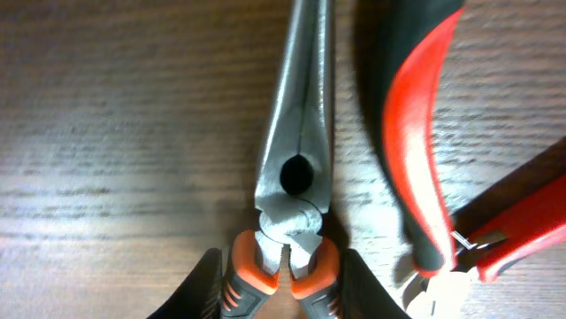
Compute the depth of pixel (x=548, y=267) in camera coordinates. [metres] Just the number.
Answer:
0.099
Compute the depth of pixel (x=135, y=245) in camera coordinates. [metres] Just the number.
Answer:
0.103
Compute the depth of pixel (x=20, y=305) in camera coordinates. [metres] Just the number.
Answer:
0.127
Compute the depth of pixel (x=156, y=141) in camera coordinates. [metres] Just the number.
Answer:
0.079
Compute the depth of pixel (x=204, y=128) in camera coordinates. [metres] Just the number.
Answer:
0.076
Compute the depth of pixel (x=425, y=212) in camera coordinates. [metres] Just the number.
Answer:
0.072
